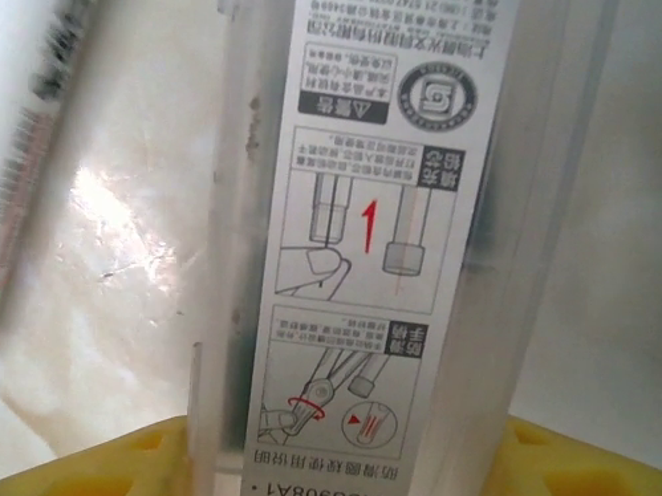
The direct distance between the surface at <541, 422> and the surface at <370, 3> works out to ninety-seven millimetres.
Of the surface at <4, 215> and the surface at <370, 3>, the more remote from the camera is the surface at <4, 215>.
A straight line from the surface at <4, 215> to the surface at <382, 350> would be seventy-seven millimetres long.
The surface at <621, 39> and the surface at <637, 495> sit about seventy-six millimetres from each other.
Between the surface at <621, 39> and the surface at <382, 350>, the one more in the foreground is the surface at <382, 350>.
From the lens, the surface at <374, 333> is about sixty-five millimetres away.
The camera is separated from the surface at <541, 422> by one hundred fourteen millimetres.
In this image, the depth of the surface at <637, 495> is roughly sixty-four millimetres.
